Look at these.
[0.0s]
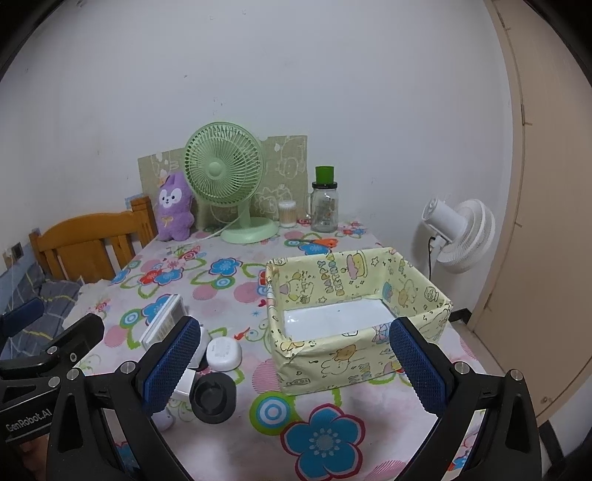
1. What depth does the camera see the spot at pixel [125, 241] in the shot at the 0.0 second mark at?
70.5 cm.
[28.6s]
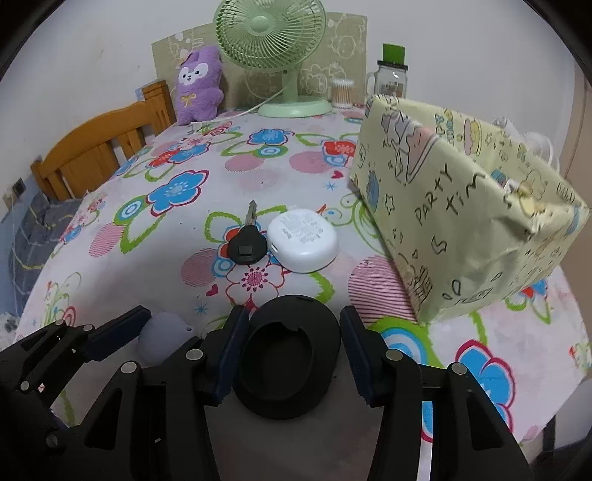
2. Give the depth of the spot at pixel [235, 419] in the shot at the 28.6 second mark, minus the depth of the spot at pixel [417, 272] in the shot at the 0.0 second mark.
-17.4 cm.
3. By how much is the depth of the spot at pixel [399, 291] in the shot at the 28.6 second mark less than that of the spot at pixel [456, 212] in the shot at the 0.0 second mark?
49.4 cm.
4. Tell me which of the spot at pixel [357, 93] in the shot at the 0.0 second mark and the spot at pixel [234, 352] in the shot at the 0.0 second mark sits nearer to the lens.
The spot at pixel [234, 352] in the shot at the 0.0 second mark.
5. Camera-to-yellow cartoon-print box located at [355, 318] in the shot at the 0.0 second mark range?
32.6 cm.
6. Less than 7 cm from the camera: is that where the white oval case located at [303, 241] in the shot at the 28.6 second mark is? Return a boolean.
False
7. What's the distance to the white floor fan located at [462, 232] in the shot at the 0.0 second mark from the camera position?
62.1 cm.
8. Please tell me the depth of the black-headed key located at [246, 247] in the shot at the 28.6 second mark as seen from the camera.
16.9 cm.
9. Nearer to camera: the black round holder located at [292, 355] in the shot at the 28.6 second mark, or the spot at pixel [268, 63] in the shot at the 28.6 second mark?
The black round holder located at [292, 355] in the shot at the 28.6 second mark.
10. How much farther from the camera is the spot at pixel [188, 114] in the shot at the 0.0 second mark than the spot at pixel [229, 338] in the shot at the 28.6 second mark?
49.3 cm.
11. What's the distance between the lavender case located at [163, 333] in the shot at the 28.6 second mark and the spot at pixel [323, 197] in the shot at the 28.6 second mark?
17.8 cm.
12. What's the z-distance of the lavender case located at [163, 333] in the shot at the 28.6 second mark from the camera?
11.8 cm.
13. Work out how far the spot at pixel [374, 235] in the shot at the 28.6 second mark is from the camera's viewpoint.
17.8 cm.
